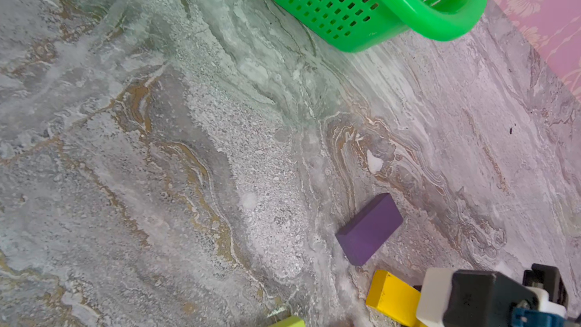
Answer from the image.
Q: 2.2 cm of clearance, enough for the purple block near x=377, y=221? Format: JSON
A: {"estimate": false}
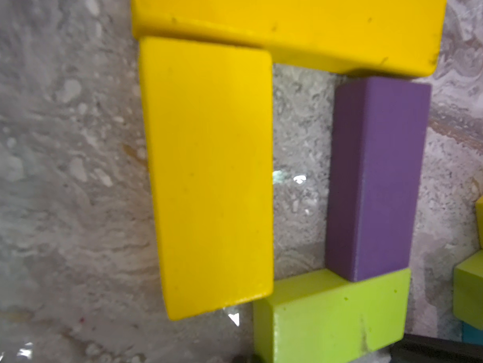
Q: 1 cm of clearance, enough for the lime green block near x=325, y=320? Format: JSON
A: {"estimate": false}
